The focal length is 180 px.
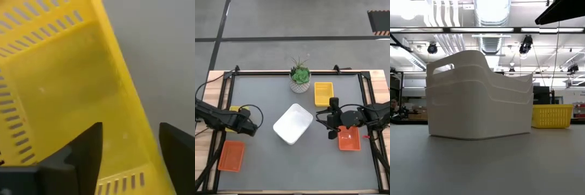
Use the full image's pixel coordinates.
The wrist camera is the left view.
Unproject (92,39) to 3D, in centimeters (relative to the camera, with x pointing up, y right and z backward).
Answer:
(4.8, -0.4, -14.9)

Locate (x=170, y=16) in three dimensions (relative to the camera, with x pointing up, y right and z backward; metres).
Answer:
(0.069, 0.062, -0.143)

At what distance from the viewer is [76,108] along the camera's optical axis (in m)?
0.156

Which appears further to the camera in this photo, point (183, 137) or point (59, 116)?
point (59, 116)

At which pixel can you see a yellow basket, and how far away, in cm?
(50,92), 15.9 cm

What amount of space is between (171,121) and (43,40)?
0.429ft

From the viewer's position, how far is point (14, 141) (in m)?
0.148

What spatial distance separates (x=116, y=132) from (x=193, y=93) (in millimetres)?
75

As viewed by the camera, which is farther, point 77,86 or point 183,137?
point 77,86

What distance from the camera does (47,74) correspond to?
0.517 ft

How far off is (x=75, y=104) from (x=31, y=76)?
1.81 inches

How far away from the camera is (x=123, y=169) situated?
0.157m

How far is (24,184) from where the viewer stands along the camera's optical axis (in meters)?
0.037

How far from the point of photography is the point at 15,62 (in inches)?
6.36

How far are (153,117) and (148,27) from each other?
0.080 meters

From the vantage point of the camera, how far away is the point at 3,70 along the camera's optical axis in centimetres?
16.0

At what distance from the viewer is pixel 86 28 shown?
14.8 centimetres
